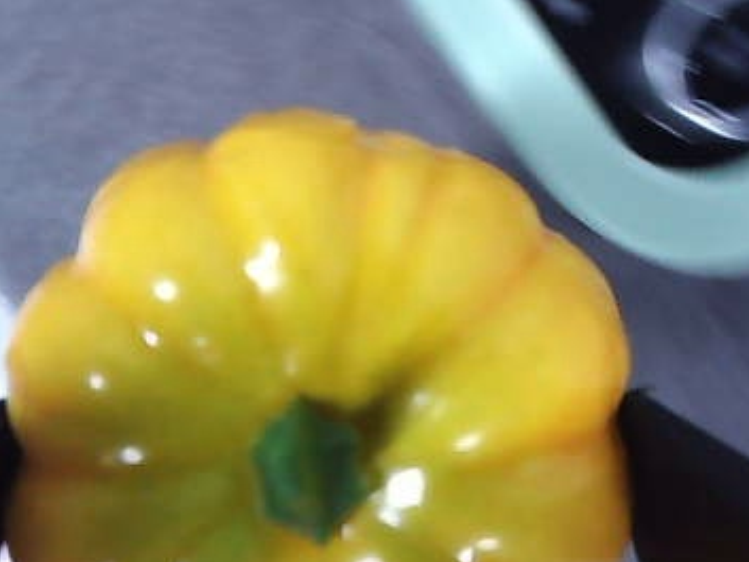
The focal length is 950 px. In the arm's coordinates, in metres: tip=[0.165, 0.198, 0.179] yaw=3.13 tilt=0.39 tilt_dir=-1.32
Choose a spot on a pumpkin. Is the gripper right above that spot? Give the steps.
Pumpkin: pixel (323, 404)
Spot straight below the gripper: (323, 428)
Gap right in the picture: about 0.002 m
Gap up in the picture: about 0.008 m
Picture right, in the arm's axes = (cos(yaw), sin(yaw)) = (cos(3.13), sin(3.13)) = (-1.000, 0.012)
Picture up, in the arm's axes = (-sin(yaw), cos(yaw)) = (-0.012, -1.000)
Move = gap right * picture right + gap up * picture up = 0.002 * (-1.000, 0.012) + 0.008 * (-0.012, -1.000) = (-0.002, -0.008) m
Goal = tip + move = (0.165, 0.198) + (-0.002, -0.008) = (0.163, 0.190) m
Length of the move = sqrt((-0.002)^2 + (-0.008)^2) = 0.008 m
Lined up (within 0.02 m)? 0.008 < 0.02, so yes
